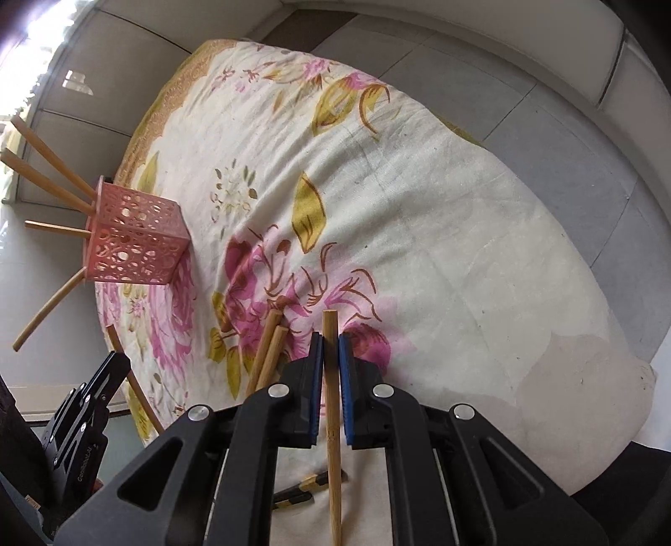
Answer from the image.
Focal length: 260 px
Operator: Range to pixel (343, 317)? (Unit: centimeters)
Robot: 13.9
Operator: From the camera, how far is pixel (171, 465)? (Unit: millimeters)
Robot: 49
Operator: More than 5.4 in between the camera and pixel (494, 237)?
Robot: No.
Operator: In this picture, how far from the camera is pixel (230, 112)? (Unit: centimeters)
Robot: 21.3
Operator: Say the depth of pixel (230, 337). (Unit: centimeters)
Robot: 18.5
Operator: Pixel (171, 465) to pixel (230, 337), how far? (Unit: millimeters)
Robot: 139
